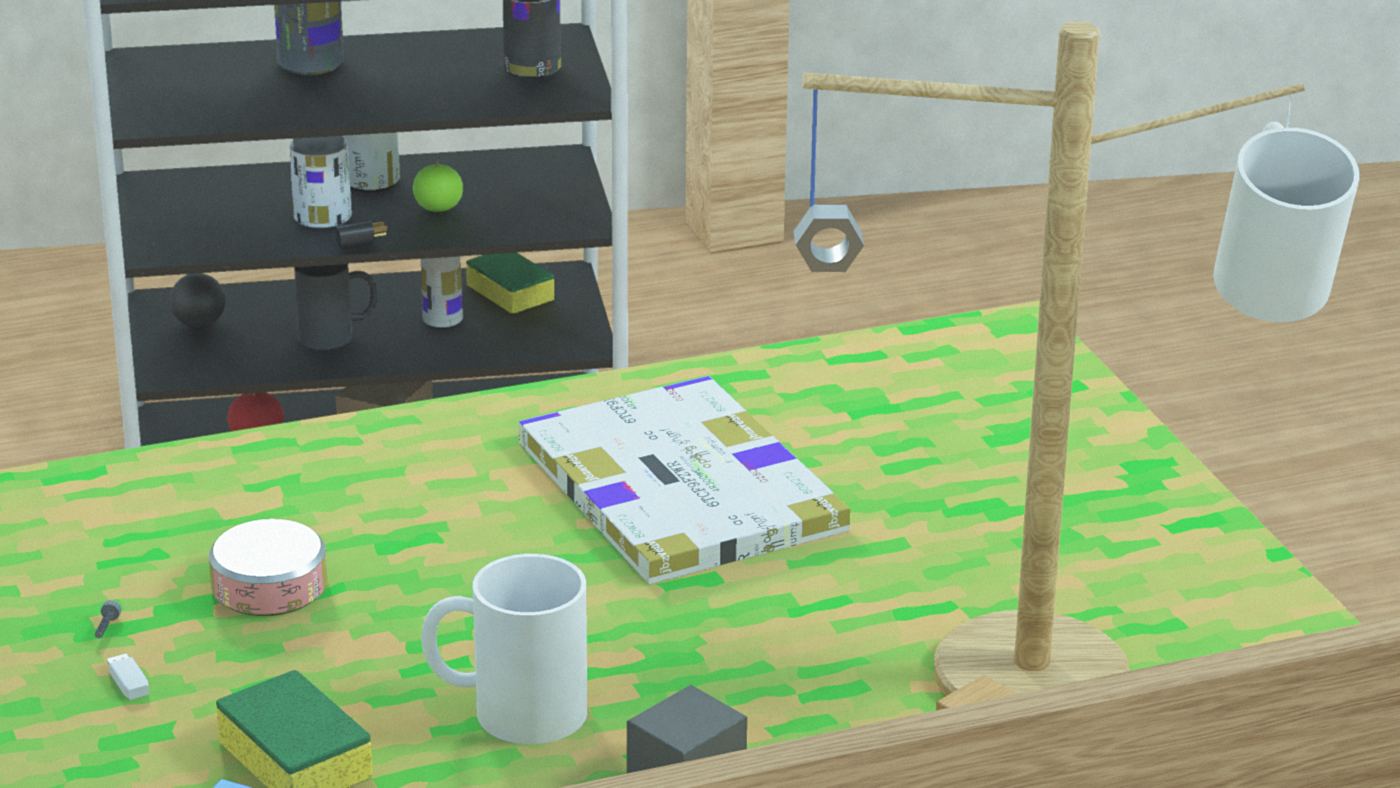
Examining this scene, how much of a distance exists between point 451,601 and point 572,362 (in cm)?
193.6

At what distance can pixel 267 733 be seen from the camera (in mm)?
2023

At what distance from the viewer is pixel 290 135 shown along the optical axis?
12.374 feet

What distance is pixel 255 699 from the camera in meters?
2.057

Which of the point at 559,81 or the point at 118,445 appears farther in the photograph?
the point at 118,445

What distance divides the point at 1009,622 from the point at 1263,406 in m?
2.189

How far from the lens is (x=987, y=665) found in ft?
7.018

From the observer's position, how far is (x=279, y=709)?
2.047m

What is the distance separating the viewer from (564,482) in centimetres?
236.1

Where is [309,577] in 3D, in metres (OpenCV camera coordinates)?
(-0.283, 0.133, 2.209)

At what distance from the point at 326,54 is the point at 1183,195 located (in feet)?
5.270

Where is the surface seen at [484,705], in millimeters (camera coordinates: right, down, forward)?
(-147, 213, 2080)

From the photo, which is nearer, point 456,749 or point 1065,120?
point 1065,120

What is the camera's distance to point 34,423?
4220 mm

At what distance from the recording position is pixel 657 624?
2.206m

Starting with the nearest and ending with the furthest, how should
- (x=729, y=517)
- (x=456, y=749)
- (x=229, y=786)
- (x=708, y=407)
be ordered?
(x=229, y=786), (x=456, y=749), (x=729, y=517), (x=708, y=407)

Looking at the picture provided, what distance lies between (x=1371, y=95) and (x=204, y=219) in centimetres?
202.3

